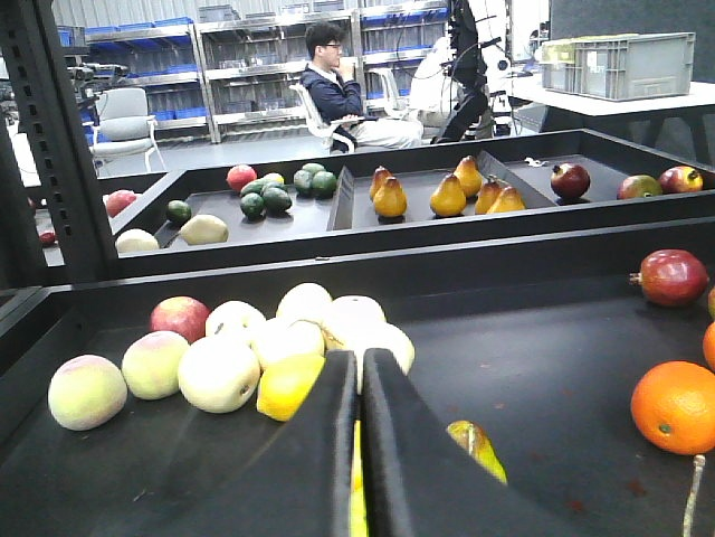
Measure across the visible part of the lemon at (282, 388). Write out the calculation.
Actual span ≈ 6.9 cm
Opposite edges: (269, 416), (300, 354)
Span in the image = √((300 − 269)² + (416 − 354)²) = 69 px
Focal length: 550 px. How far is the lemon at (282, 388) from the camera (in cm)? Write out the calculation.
Depth = focal length × actual span ÷ span in the image = 550 × 6.9 ÷ 69 = 55.0 cm
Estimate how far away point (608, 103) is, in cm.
211.7
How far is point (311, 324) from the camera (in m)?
0.64
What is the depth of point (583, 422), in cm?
53.9
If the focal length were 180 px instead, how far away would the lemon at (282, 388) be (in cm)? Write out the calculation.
Depth = focal length × actual span ÷ span in the image = 180 × 6.9 ÷ 69 = 18.0 cm
